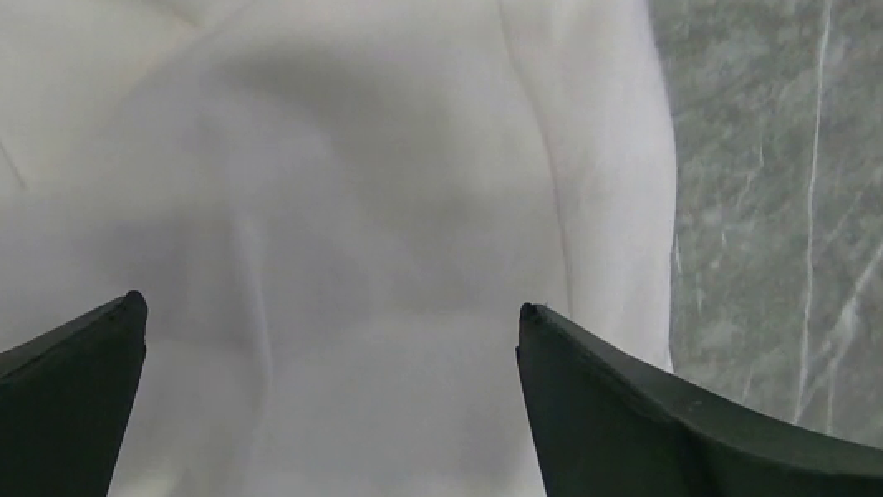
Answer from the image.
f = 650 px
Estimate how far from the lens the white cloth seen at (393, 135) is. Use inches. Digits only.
8.3

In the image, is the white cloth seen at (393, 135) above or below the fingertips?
above

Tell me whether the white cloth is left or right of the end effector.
right

